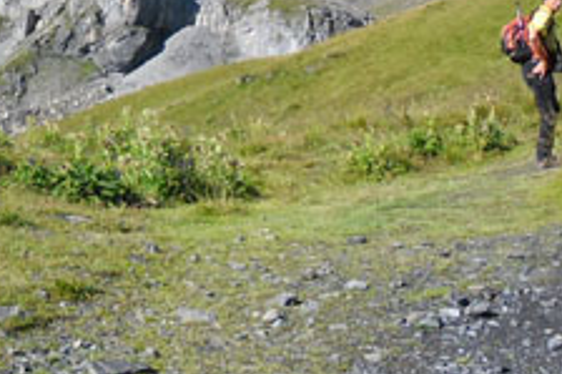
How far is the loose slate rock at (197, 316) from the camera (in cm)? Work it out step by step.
Endpoints: (175, 315), (214, 318)
Real span ≈ 22.4 cm
Span in the image = √((214 - 175)² + (318 - 315)²) = 39 px
Focal length ≈ 880 px
Distance = focal length · real span / span in the image = 880 · 22.4 / 39 = 505.4 cm
